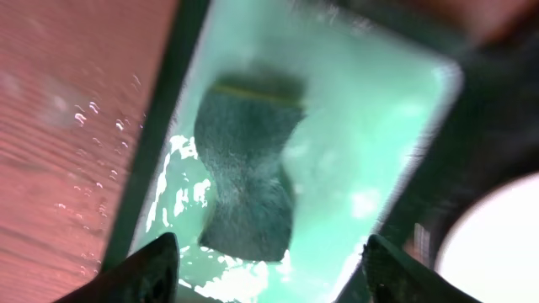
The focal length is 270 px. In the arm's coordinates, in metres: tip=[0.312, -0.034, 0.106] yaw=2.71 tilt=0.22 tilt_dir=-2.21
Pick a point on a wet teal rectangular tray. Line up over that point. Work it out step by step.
Wet teal rectangular tray: pixel (382, 83)
Spot straight below the gripper: (263, 168)
Gap right in the picture: about 0.080 m
Gap up in the picture: about 0.057 m
Picture right, in the arm's axes = (cos(yaw), sin(yaw)) = (cos(2.71), sin(2.71)) = (-0.908, 0.418)
Picture up, in the arm's axes = (-sin(yaw), cos(yaw)) = (-0.418, -0.908)
Move = gap right * picture right + gap up * picture up = 0.080 * (-0.908, 0.418) + 0.057 * (-0.418, -0.908) = (-0.096, -0.018) m
Target = tip + move = (0.312, -0.034) + (-0.096, -0.018) = (0.216, -0.052) m
Length of the move = sqrt((-0.096)^2 + (-0.018)^2) = 0.098 m
Already lined up (within 0.02 m)? 0.098 >= 0.02, so no
